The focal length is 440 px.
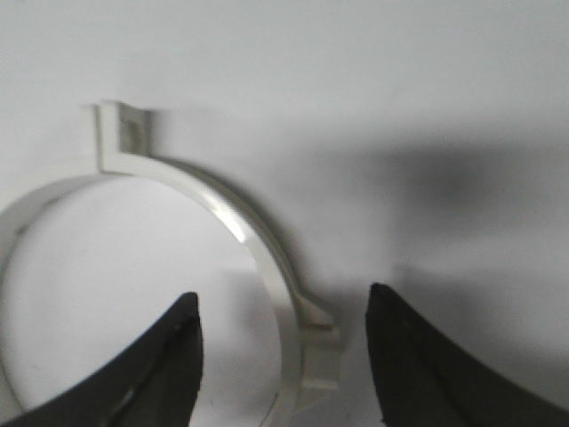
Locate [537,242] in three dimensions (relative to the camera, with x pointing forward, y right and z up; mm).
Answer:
(134, 78, -12)

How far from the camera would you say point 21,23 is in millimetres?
154

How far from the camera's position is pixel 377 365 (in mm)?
107

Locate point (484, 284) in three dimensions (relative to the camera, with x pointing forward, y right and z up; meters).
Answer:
(0.136, 0.063, -0.025)

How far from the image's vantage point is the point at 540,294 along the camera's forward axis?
134 mm

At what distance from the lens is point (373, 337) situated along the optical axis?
0.357 feet

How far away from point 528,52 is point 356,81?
5.1 cm

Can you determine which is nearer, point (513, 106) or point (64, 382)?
point (513, 106)

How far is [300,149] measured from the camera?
14.4 centimetres

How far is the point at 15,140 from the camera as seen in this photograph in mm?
157

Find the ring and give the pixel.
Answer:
[222, 209]

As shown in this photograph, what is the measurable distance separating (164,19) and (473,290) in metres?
0.13

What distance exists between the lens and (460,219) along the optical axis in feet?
0.45

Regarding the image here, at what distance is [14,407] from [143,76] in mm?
123

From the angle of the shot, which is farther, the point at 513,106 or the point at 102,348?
the point at 102,348

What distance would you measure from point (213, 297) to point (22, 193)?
0.07m

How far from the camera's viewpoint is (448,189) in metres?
0.14
